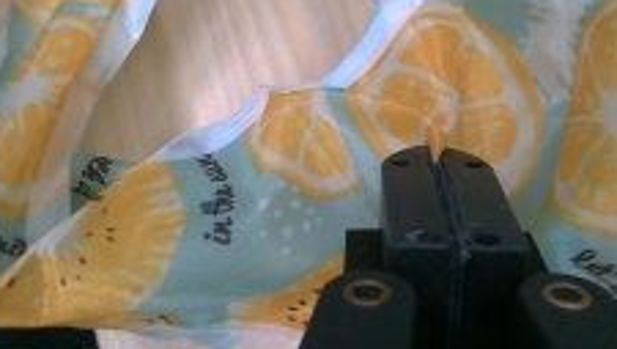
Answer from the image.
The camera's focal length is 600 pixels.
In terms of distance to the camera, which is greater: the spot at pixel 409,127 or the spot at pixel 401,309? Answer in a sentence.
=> The spot at pixel 409,127 is deeper.
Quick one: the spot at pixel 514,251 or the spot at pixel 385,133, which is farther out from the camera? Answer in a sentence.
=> It's the spot at pixel 385,133.
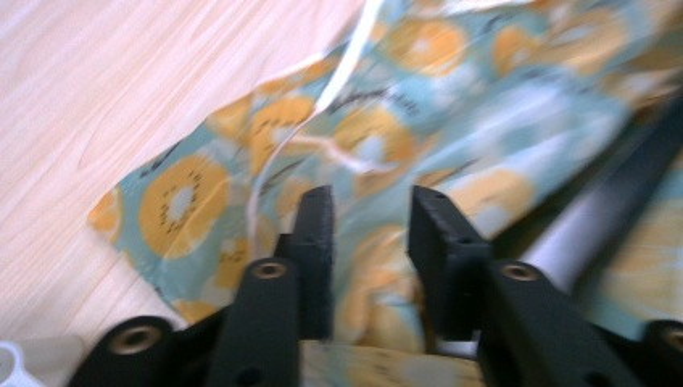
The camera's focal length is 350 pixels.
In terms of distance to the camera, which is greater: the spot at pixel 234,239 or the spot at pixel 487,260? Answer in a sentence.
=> The spot at pixel 234,239 is deeper.
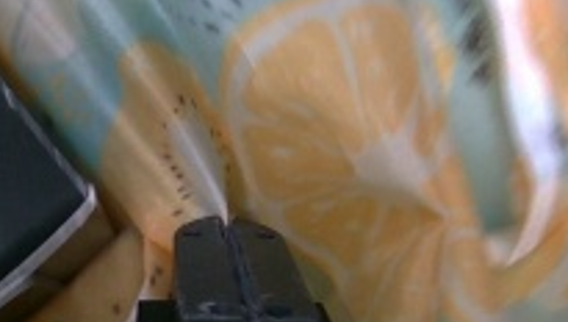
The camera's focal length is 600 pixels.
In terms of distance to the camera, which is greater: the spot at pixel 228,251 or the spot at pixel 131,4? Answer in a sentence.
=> The spot at pixel 131,4 is deeper.
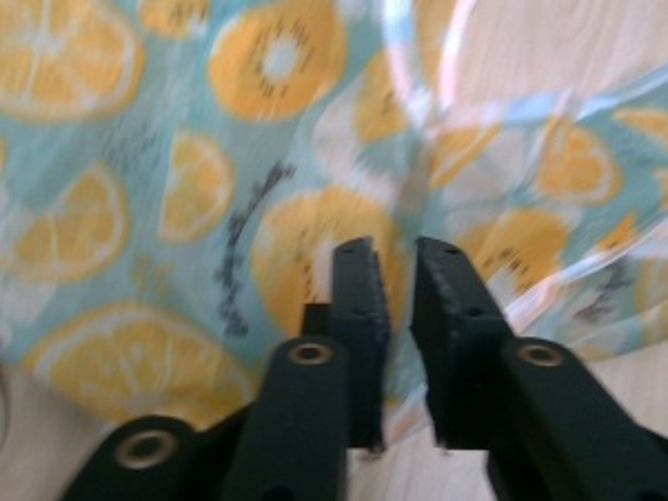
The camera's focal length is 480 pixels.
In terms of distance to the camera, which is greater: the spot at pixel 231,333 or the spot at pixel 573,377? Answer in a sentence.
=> The spot at pixel 231,333 is deeper.
